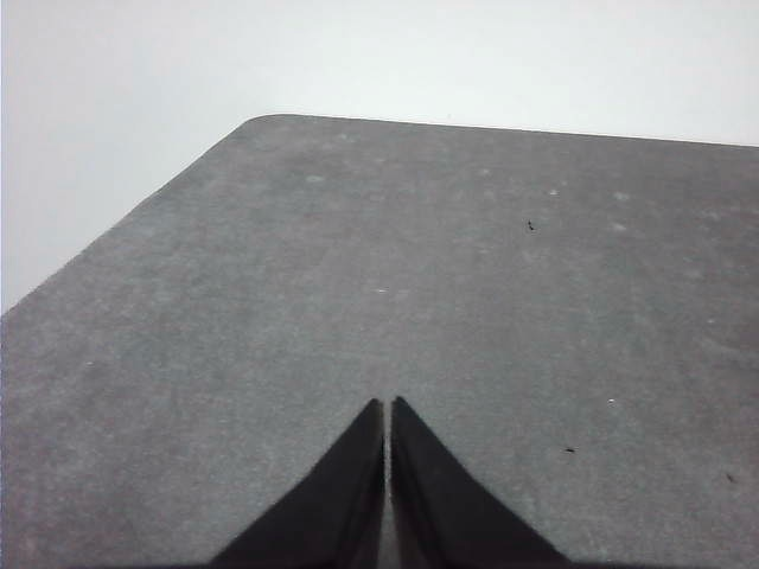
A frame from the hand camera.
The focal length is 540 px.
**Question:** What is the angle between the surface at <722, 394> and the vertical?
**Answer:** 90 deg.

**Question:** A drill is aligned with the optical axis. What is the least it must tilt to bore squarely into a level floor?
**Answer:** 57 deg.

